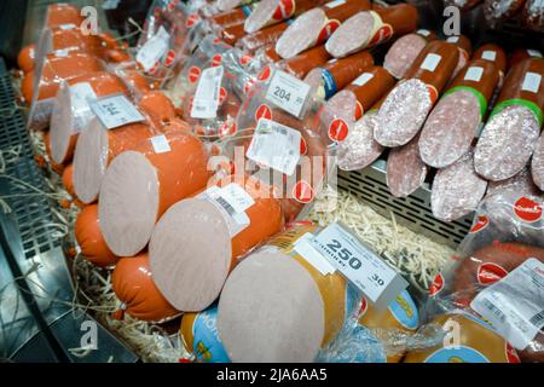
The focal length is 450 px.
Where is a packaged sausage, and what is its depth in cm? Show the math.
Position in the image: (210, 238)
Opposite edges: (161, 290), (264, 184)
Apparent span = sqrt((264 - 161)^2 + (290 - 184)^2) = 148 px
Physical span: about 15.2 cm
Depth = focal length * physical span / apparent span = 450 * 15.2 / 148 = 46.2 cm
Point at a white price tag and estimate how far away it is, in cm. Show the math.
Position in the image: (359, 265)
Opposite edges: (319, 232), (395, 296)
Apparent span = sqrt((395 - 319)^2 + (296 - 232)^2) = 99 px
Physical span: about 9.1 cm
Depth = focal length * physical span / apparent span = 450 * 9.1 / 99 = 41.4 cm
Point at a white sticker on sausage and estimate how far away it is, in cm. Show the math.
Position in the image: (276, 146)
Opposite edges: (255, 130), (295, 165)
Apparent span = sqrt((295 - 255)^2 + (165 - 130)^2) = 53 px
Physical span: about 6.4 cm
Depth = focal length * physical span / apparent span = 450 * 6.4 / 53 = 54.3 cm
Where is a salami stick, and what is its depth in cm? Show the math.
Position in the image: (458, 115)
Opposite edges: (429, 165), (490, 62)
Apparent span = sqrt((490 - 429)^2 + (165 - 62)^2) = 120 px
Physical span: about 13.8 cm
Depth = focal length * physical span / apparent span = 450 * 13.8 / 120 = 51.8 cm
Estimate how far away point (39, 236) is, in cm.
59.7
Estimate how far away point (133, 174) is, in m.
0.505
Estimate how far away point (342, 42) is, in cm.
67.0
